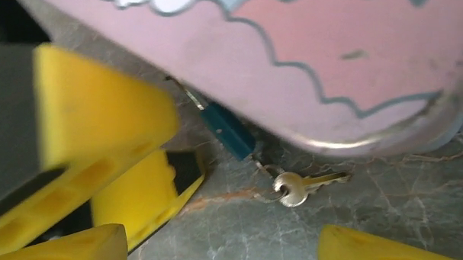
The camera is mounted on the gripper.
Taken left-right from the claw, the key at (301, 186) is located 0.030 m to the right.
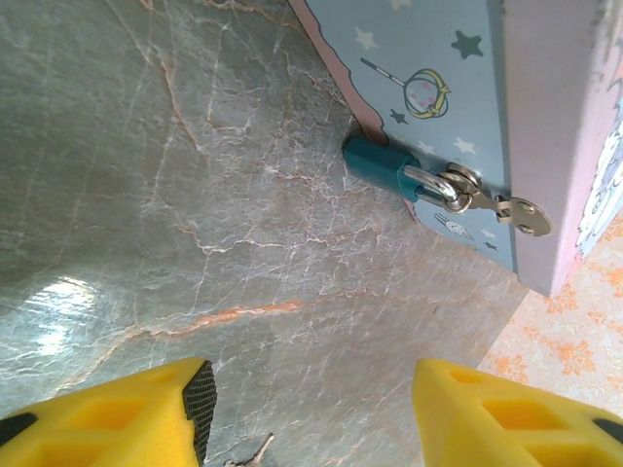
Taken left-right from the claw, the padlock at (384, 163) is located 0.024 m to the right.
